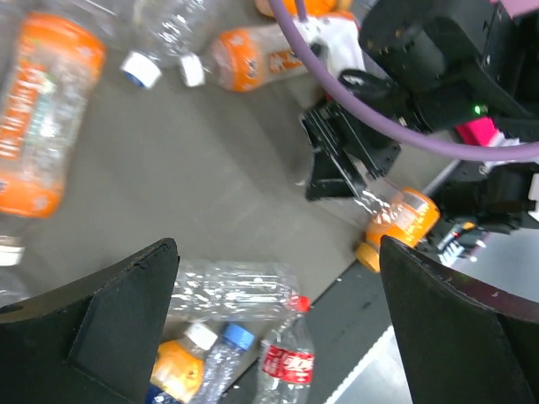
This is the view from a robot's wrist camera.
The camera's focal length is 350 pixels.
Is the orange bottle at pixel (410, 214) still farther away than 29 cm along the line the tool tip is pointing?
No.

How much lateral travel brings the tool tip in line with the orange bottle at pixel (410, 214)? Reply in plain English.
Probably 17.2 cm to the right.

